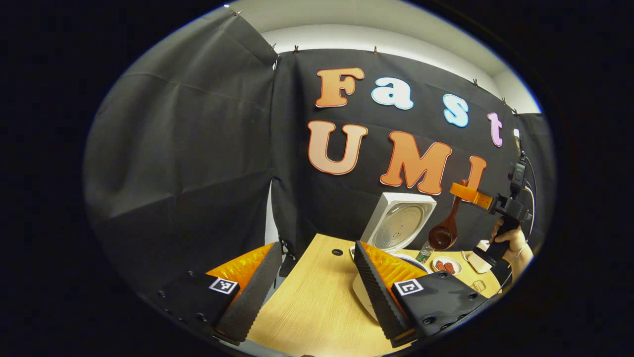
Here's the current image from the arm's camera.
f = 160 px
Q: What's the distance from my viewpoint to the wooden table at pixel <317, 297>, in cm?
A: Its depth is about 37.5 centimeters.
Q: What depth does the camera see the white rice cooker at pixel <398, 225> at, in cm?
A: Approximately 40.7 centimeters.
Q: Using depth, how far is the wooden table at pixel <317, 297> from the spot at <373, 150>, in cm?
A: That's roughly 74.6 centimeters.
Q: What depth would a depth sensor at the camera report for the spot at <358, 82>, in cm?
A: It's about 68.4 centimeters away.
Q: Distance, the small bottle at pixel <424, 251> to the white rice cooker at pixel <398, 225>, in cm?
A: They're about 31.4 centimeters apart.
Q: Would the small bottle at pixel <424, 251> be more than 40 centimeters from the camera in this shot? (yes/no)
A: Yes.
